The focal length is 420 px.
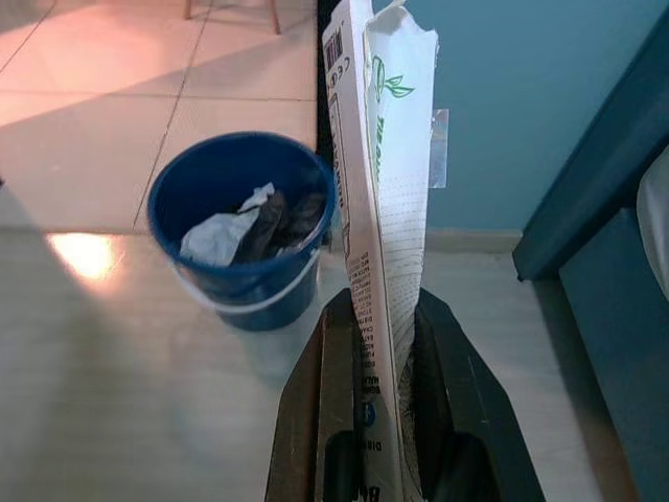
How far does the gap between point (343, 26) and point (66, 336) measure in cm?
90.2

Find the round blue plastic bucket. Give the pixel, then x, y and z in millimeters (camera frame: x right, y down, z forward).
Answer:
(243,225), at (-162, -34, 736)

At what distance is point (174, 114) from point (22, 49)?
0.558 meters

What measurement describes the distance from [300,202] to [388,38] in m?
0.613

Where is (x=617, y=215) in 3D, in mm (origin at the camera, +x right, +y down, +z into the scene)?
(429, -44, 648)

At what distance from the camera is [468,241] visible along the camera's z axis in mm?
873

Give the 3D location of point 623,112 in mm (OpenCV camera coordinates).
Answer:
(404, -186, 599)

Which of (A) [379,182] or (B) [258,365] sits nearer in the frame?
(A) [379,182]

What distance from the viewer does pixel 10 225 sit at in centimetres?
91.0

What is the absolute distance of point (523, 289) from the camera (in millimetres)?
875

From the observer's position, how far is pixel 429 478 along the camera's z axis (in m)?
0.072

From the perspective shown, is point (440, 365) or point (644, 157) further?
point (644, 157)

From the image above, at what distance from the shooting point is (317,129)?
2.325 feet

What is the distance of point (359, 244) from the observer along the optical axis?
85 millimetres

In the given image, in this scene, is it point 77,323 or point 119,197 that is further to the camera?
point 119,197

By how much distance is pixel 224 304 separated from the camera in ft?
2.193

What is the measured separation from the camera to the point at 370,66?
0.094 meters

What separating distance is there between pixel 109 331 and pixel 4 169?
1.702ft
